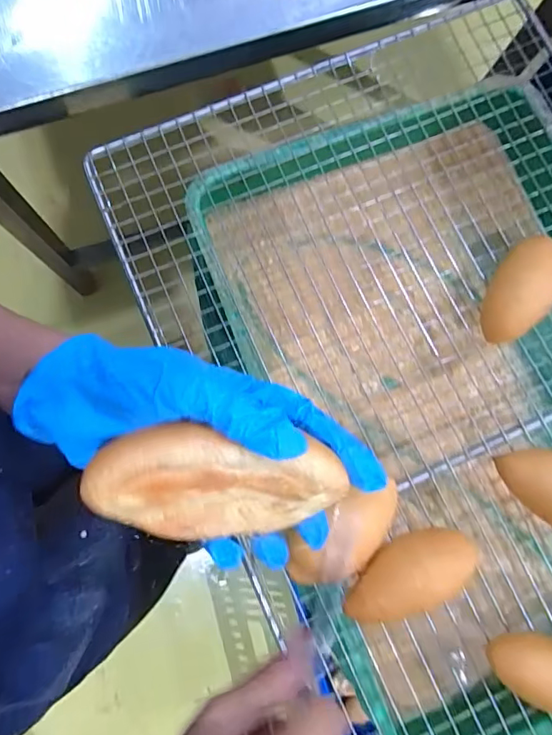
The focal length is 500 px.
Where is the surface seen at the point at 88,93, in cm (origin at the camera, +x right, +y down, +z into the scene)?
(-20.5, -29.8, 49.1)

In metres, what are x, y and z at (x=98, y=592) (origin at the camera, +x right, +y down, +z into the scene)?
(-0.147, 0.181, 0.407)

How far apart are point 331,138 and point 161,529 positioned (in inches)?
18.19

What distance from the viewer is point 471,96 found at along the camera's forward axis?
21.75 inches

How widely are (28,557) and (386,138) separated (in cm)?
52.1

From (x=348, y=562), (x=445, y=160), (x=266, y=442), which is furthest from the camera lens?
(x=445, y=160)

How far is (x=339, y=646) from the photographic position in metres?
0.481

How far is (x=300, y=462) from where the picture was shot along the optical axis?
221 mm

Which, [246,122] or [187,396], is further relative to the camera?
[246,122]

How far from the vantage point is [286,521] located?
23.8cm

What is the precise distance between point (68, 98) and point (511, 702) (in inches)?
28.33

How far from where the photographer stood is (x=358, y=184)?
1.757 ft

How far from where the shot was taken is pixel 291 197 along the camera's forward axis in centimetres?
57.9

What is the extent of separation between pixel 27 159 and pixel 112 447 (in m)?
1.241

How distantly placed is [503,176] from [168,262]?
1.242 feet

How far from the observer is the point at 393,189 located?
53.5 centimetres

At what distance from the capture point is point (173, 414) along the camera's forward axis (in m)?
0.216

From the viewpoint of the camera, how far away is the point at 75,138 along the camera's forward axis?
1128mm

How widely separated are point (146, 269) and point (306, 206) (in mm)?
212

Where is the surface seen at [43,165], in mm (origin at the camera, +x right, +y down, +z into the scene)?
(-611, -530, 1185)

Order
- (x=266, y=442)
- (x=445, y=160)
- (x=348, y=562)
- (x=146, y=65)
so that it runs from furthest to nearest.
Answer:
(x=445, y=160), (x=146, y=65), (x=348, y=562), (x=266, y=442)

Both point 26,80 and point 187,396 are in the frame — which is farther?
point 26,80

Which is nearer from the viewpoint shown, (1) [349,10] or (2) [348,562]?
(2) [348,562]
